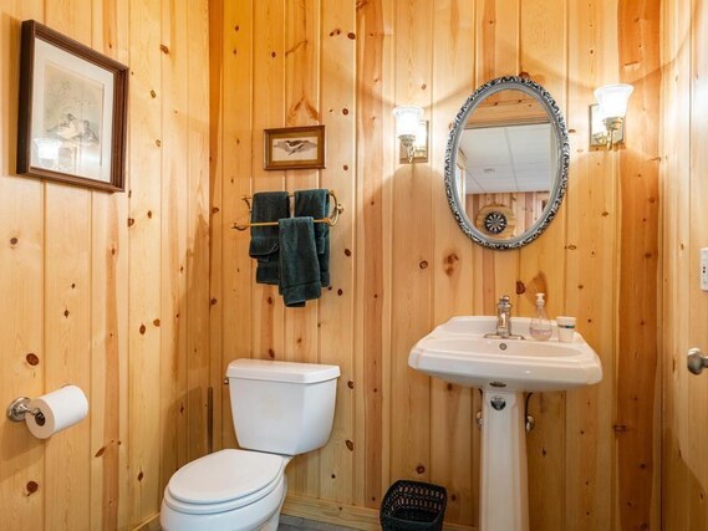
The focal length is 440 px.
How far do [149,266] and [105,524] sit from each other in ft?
3.26

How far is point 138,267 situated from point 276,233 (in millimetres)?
581

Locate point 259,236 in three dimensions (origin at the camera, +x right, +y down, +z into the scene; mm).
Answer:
(-429, -131, 2001)

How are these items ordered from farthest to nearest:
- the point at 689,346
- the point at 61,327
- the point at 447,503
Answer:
the point at 447,503
the point at 61,327
the point at 689,346

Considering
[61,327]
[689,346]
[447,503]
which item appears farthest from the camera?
[447,503]

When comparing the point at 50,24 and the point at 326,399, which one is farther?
the point at 326,399

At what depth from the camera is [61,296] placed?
151 cm

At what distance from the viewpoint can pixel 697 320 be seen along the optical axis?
119 centimetres

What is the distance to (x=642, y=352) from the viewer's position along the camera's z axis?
1.62 metres

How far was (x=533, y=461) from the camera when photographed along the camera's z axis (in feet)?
5.68

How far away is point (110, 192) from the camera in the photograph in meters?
1.69

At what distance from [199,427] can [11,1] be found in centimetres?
181

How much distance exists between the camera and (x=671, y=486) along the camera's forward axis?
148 cm

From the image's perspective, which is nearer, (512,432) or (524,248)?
(512,432)

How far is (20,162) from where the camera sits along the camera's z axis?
1.35m

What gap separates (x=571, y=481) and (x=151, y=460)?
68.4 inches

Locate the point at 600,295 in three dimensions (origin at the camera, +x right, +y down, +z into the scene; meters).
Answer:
(0.96, 0.12, 1.66)

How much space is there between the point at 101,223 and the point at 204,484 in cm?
101

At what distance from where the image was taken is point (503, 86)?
1773 millimetres

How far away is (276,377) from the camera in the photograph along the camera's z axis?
186cm

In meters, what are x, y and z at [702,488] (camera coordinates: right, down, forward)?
(0.93, 0.59, 1.13)

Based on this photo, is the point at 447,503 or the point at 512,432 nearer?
the point at 512,432

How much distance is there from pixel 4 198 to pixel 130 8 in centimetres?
93
